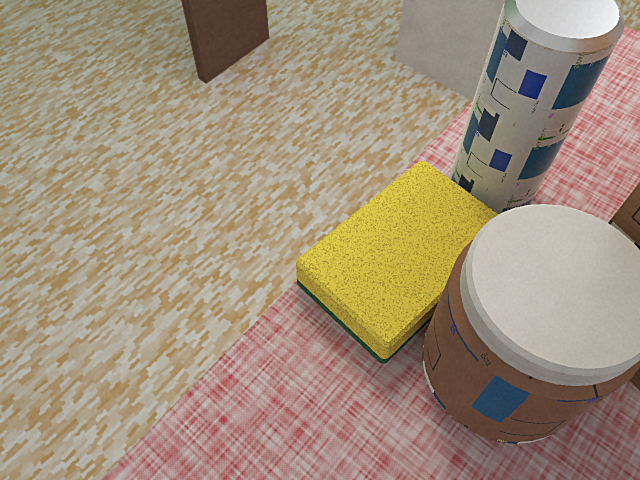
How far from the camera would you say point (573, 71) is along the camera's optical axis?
0.249 meters

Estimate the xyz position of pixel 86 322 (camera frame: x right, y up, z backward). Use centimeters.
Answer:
(-53.3, -18.8, -128.8)

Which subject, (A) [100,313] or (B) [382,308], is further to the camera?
(A) [100,313]

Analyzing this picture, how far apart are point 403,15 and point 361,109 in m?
0.296

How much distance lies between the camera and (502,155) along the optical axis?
0.300 m

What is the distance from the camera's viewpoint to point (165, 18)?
188.6cm

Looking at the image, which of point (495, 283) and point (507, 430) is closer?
point (495, 283)

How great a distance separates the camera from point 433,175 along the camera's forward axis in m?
0.337

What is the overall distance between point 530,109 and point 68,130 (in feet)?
5.212

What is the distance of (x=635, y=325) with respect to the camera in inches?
8.25

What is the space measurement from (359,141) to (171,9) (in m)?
0.856

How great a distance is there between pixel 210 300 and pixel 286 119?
60.7cm

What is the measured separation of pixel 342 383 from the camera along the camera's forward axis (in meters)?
0.294

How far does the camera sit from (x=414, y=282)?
29.7 cm

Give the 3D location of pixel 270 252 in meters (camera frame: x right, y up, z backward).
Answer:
(-0.122, -0.031, -1.394)

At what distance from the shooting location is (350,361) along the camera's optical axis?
11.84 inches

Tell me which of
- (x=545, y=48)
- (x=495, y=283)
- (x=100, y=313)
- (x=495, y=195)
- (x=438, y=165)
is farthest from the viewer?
(x=100, y=313)
